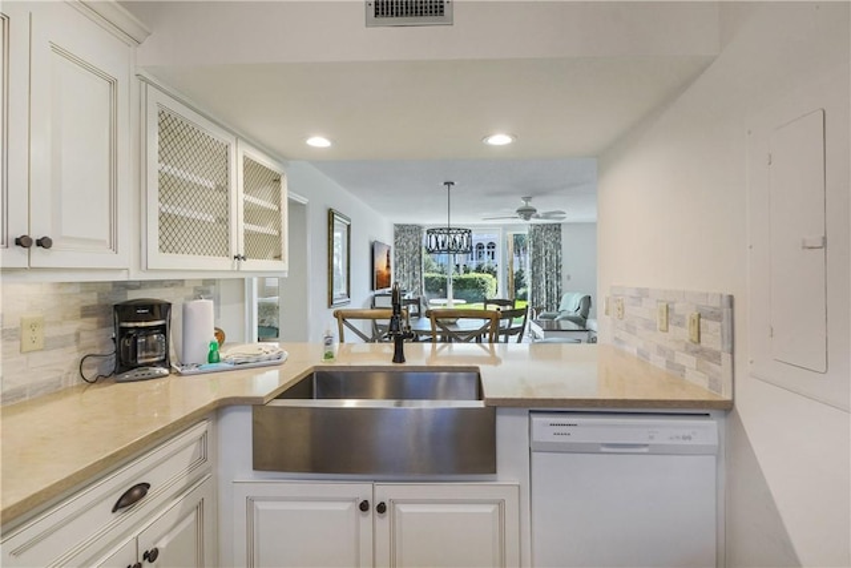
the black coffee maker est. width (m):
0.20
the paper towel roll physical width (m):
0.13
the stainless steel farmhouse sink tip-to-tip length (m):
0.79
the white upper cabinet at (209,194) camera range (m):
2.08
